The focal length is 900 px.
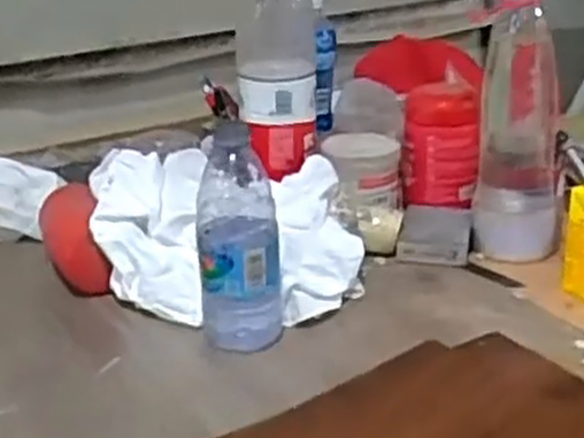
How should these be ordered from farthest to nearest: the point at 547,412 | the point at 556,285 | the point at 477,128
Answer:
the point at 477,128
the point at 556,285
the point at 547,412

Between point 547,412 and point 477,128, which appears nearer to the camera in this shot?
point 547,412

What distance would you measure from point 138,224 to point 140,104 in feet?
1.733

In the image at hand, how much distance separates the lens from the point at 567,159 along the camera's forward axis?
98.1 centimetres

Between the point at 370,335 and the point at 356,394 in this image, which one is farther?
the point at 370,335

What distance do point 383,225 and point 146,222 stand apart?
9.60 inches

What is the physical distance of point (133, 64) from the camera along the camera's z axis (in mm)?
1287

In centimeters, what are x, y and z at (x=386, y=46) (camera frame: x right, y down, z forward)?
(15.3, -27.9, 146.3)

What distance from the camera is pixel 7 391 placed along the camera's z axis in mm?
712

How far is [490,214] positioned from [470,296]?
9.7 centimetres

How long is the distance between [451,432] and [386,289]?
0.276 metres

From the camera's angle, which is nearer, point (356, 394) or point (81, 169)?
point (356, 394)

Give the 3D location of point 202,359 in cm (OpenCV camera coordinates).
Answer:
(-7.6, 11.8, 76.1)

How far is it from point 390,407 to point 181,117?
82.2 centimetres

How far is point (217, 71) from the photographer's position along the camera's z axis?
1338mm

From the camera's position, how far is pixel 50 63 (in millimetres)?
1243

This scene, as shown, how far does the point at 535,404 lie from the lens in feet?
2.079

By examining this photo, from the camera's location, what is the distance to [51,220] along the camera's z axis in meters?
0.888

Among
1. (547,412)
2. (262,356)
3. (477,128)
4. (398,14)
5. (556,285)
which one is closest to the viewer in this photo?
(547,412)

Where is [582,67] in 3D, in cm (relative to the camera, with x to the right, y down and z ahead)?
(59.4, -31.2, 189.1)

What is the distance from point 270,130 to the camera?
37.42 inches

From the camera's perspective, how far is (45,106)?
49.67 inches

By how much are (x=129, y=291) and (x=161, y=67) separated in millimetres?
575
